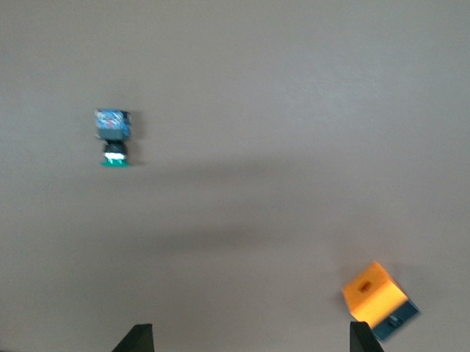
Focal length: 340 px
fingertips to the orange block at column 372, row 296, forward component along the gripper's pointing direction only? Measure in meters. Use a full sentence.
Moving straight along its axis, the tool tip reaches the level of the orange block at column 372, row 296 after 0.282 m.
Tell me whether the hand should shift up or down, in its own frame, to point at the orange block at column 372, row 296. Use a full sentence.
For pointing at the orange block at column 372, row 296, the required vertical shift in the gripper frame is down.
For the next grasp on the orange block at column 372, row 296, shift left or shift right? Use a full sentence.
To center on the orange block at column 372, row 296, the arm must translate right.
